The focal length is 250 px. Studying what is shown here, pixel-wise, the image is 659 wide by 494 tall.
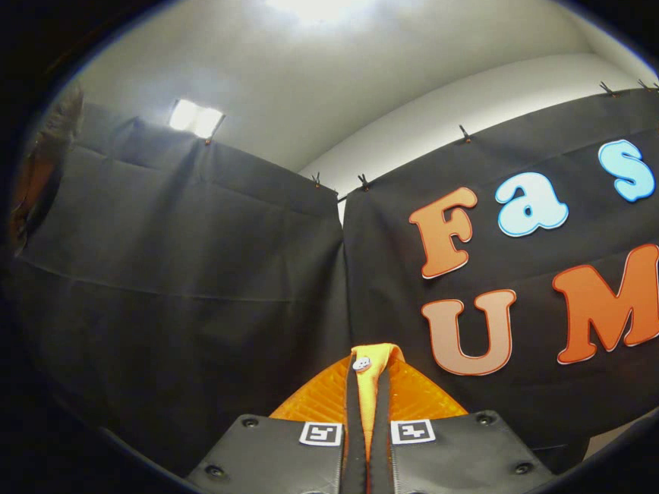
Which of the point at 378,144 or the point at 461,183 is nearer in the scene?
the point at 461,183

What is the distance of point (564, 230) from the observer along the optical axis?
508mm

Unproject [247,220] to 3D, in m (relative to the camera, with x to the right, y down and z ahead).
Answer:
(-0.300, -0.110, 0.865)

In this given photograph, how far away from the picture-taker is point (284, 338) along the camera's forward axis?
75.4cm

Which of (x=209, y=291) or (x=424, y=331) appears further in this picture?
(x=424, y=331)

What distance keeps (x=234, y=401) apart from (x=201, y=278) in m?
0.425

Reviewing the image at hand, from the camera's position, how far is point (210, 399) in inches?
20.02

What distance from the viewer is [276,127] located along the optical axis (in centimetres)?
219.1

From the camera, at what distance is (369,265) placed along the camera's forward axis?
106.7 centimetres

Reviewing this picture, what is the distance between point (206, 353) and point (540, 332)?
0.952 metres

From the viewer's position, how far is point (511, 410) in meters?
0.444

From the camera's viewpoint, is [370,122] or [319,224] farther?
[370,122]

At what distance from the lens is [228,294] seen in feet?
2.279

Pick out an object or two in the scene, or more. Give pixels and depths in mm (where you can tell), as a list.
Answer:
- thin orange garment (374, 365)
- black cloth wall (196, 274): 648 mm

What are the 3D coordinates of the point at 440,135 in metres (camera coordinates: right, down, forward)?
(0.690, -0.849, 1.353)

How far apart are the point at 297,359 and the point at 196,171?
0.830 meters

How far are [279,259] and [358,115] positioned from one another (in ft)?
6.426

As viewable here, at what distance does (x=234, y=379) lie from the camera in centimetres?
58.7
